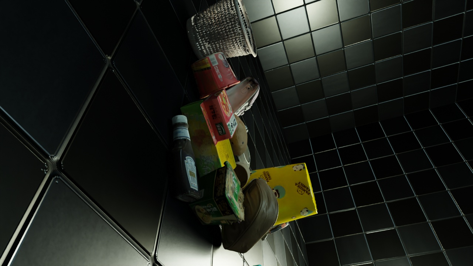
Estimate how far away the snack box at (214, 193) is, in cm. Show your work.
Edge pixels: (226, 161), (225, 224)
Real size ≈ 14.9 cm
Apparent size = √((226 - 225)² + (224 - 161)²) = 63 px
Focal length ≈ 340 px
Depth = focal length × real size / apparent size = 340 × 14.9 / 63 = 80.4 cm
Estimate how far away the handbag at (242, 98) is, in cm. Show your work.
Edge pixels: (230, 104), (260, 86)
Real size ≈ 12.4 cm
Apparent size = √((260 - 230)² + (104 - 86)²) = 35 px
Depth = focal length × real size / apparent size = 340 × 12.4 / 35 = 120.5 cm
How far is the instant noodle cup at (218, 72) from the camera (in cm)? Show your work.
Edge pixels: (195, 80), (230, 65)
Real size ≈ 11.8 cm
Apparent size = √((230 - 195)² + (80 - 65)²) = 38 px
Depth = focal length × real size / apparent size = 340 × 11.8 / 38 = 105.6 cm
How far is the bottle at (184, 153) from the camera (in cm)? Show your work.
Edge pixels: (173, 116), (189, 202)
Real size ≈ 19.5 cm
Apparent size = √((189 - 173)² + (202 - 116)²) = 87 px
Depth = focal length × real size / apparent size = 340 × 19.5 / 87 = 76.2 cm
